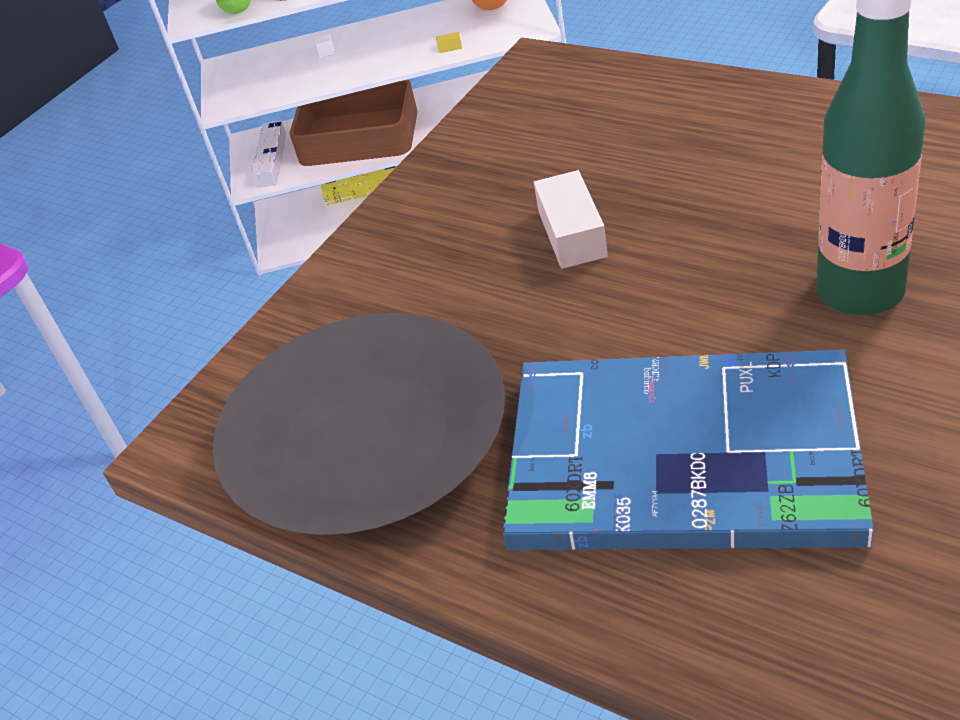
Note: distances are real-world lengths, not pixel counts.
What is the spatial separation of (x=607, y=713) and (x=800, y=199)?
2.952 ft

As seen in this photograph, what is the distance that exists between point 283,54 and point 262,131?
17.1 cm

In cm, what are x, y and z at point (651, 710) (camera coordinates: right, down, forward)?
(9.1, 18.7, 60.8)

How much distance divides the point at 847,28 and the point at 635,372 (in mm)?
1282

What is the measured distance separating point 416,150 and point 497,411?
36.5 centimetres

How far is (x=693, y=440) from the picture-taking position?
70.7 cm

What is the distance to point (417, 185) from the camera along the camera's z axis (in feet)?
3.230

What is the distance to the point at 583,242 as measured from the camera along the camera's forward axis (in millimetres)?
859

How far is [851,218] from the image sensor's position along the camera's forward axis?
731 millimetres

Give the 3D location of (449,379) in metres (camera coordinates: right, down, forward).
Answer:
(-0.021, 0.014, 0.793)

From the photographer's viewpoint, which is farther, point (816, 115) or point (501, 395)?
point (816, 115)

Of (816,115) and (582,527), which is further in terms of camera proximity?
(816,115)

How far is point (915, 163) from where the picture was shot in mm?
706

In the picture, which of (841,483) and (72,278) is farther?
(72,278)

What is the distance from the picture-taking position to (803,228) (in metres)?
0.858

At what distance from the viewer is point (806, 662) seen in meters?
0.606

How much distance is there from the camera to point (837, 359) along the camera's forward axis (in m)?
0.735
